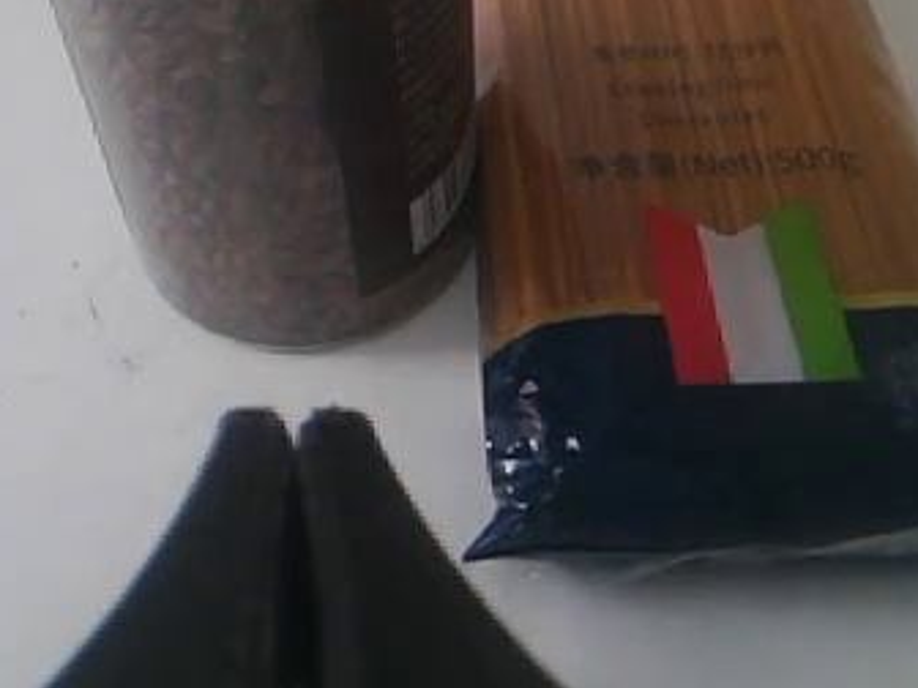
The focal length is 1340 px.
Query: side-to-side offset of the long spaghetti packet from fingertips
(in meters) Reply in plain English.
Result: Roughly 0.076 metres right for the long spaghetti packet.
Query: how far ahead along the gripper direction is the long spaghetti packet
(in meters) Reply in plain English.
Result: 0.096 metres forward.
